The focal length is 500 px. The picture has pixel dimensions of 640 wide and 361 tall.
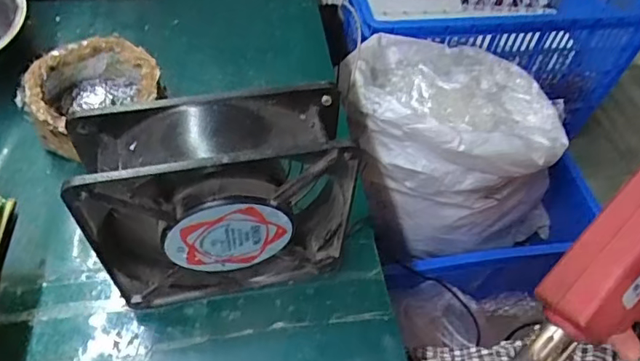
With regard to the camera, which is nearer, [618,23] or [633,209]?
[633,209]

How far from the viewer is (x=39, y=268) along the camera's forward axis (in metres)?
0.290

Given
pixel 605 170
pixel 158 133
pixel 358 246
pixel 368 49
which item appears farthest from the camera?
pixel 605 170

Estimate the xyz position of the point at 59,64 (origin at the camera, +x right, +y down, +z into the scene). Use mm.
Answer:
(-174, -77, 336)

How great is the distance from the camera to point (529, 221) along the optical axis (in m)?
1.110

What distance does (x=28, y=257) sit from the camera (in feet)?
0.964

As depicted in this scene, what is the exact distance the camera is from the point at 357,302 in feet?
0.964

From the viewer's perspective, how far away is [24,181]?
32.0 centimetres

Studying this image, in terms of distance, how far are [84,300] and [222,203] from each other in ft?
0.402

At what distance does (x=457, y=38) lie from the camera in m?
1.079

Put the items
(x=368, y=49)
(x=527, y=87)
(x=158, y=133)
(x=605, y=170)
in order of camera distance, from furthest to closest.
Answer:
(x=605, y=170), (x=527, y=87), (x=368, y=49), (x=158, y=133)

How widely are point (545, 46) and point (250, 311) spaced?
1.131 m

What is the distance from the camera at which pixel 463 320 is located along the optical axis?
35.50 inches

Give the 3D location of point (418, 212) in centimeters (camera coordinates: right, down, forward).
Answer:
(17.7, 5.8, 90.4)

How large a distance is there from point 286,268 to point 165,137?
0.398 ft

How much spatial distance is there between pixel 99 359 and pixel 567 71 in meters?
1.283

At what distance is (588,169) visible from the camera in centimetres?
141.4

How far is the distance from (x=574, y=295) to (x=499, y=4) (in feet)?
5.502

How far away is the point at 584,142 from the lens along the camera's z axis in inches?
56.61

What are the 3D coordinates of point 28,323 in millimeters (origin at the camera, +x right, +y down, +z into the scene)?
(-158, 77, 272)

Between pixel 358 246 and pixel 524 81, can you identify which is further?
pixel 524 81

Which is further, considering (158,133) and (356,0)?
(356,0)

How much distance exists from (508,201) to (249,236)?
817mm
